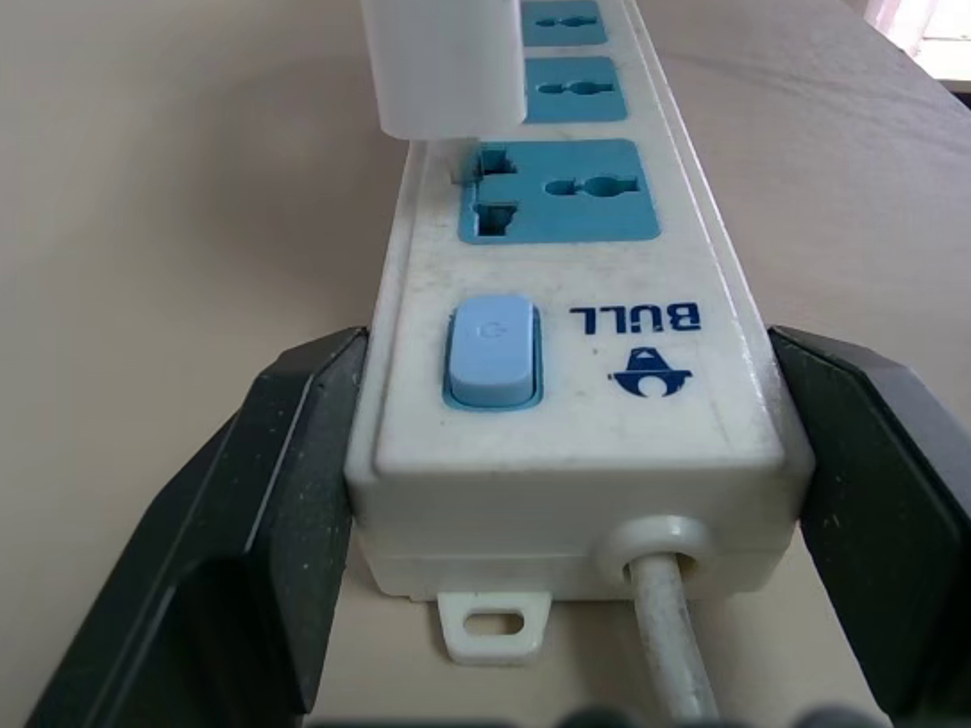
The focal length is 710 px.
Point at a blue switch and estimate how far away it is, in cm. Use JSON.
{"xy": [492, 351], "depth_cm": 9.1}
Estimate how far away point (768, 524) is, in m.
0.087
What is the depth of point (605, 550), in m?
0.090
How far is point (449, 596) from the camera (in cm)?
10.1
